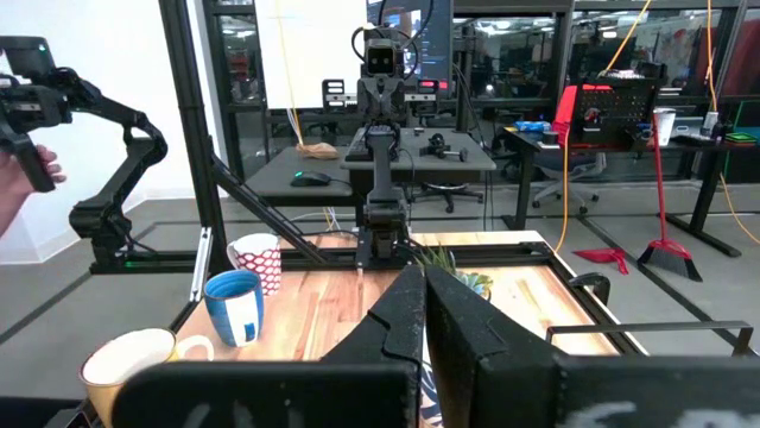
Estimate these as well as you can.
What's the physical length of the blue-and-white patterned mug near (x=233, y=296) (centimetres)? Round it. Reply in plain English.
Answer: Judging from the image, the blue-and-white patterned mug near (x=233, y=296) is about 12 centimetres long.
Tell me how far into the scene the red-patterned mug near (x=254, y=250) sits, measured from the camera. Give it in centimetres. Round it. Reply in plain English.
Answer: Seen from the camera, the red-patterned mug near (x=254, y=250) lies at a depth of 71 centimetres.
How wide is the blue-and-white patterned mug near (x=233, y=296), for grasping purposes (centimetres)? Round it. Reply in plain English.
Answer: The blue-and-white patterned mug near (x=233, y=296) has a width of 8 centimetres.
